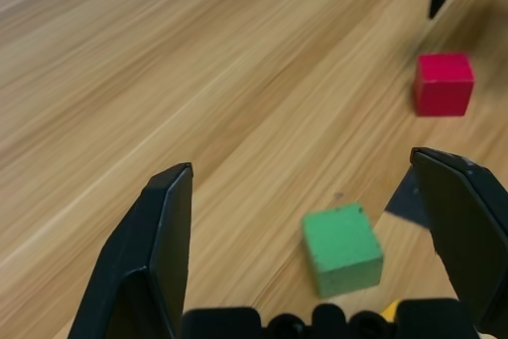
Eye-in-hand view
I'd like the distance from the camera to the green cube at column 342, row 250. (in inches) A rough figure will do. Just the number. 9
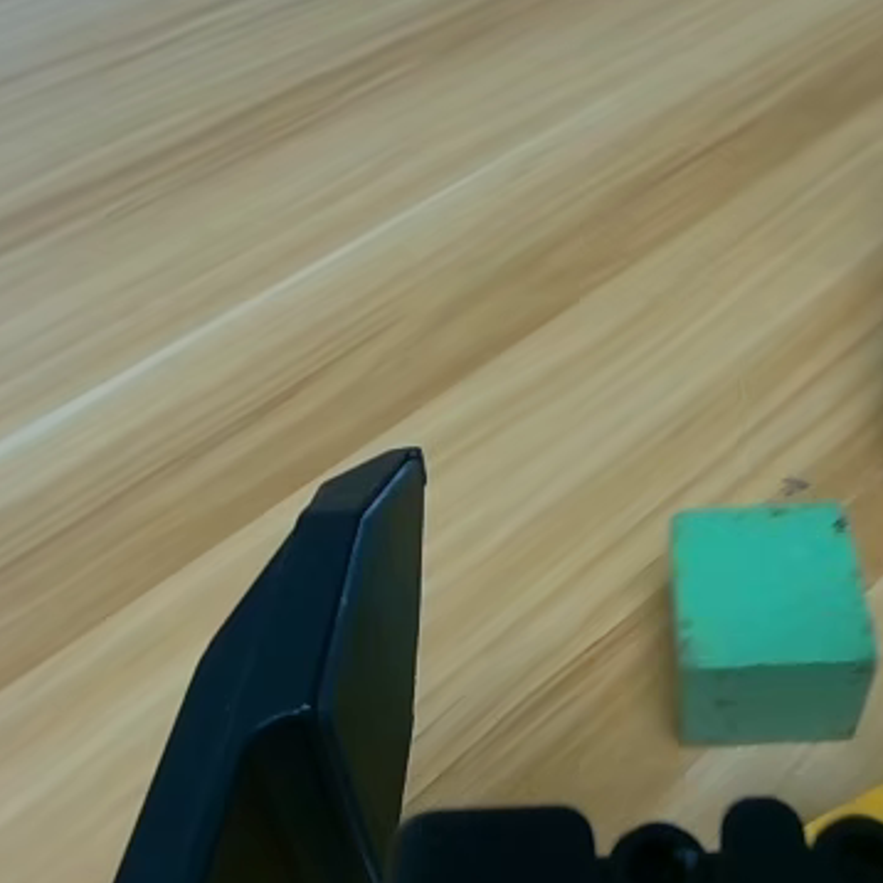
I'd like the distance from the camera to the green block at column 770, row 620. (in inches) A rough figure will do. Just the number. 8
